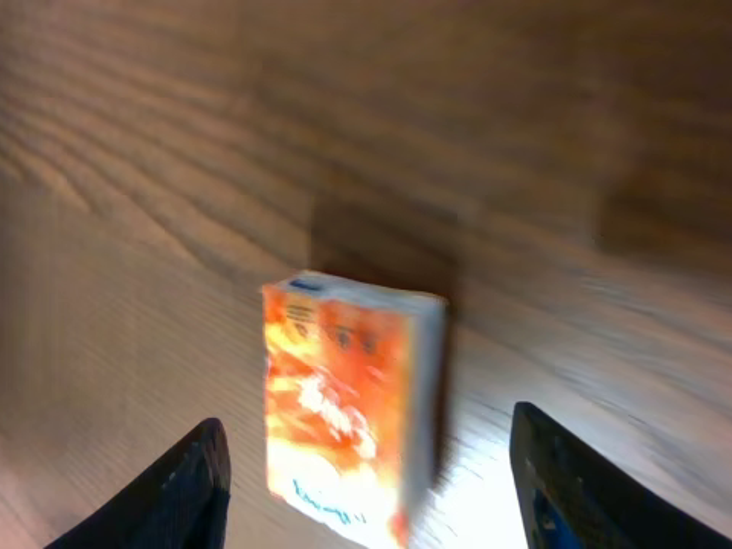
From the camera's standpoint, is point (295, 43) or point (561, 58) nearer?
point (561, 58)

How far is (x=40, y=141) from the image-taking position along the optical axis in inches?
9.58

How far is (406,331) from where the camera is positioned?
12.7 cm

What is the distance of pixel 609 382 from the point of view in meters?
0.13

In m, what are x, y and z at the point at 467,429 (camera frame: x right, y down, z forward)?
(0.031, 0.048, 0.154)

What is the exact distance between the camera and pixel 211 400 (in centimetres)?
21.4

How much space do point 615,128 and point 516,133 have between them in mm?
23

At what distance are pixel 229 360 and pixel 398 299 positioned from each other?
95 mm

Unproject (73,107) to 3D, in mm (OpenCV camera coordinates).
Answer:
(-135, -77, 224)

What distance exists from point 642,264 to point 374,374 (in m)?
0.07

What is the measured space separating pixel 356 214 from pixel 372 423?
6.5cm

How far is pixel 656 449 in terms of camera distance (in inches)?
5.04

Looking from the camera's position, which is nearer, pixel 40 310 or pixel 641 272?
pixel 641 272

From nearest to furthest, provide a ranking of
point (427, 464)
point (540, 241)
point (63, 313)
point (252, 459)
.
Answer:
point (540, 241) < point (427, 464) < point (252, 459) < point (63, 313)

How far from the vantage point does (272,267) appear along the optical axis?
18.2cm

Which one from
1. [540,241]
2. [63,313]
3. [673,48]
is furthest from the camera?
[63,313]

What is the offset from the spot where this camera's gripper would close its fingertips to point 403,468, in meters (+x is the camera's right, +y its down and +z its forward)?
(0.012, 0.017, 0.036)

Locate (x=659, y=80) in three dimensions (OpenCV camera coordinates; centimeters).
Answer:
(6.7, -4.4, 11.3)

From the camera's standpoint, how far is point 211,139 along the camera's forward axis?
185 mm

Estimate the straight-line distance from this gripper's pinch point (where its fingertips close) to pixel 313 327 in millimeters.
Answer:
50

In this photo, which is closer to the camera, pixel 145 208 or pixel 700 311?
pixel 700 311

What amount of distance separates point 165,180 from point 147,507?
0.548 ft

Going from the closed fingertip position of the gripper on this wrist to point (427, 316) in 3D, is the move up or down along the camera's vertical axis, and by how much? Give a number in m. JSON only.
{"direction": "up", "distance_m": 0.023}

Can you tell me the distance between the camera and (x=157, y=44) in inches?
7.46

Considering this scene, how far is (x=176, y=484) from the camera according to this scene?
0.07 m

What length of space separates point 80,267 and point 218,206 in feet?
0.35

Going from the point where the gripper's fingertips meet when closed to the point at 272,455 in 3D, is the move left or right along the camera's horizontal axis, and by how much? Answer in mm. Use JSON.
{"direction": "left", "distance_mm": 27}
